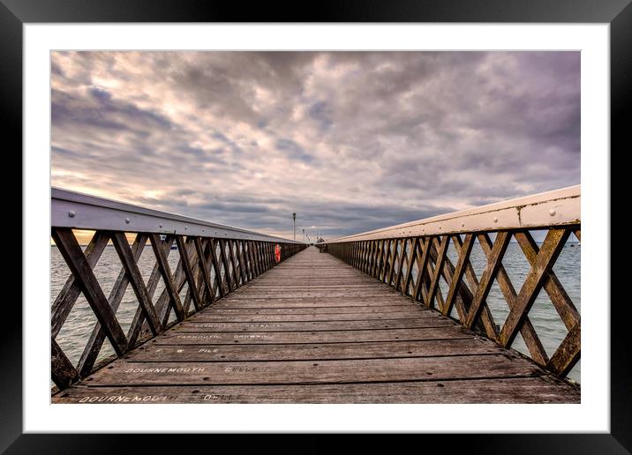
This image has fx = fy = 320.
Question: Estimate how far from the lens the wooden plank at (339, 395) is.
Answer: 1.59m

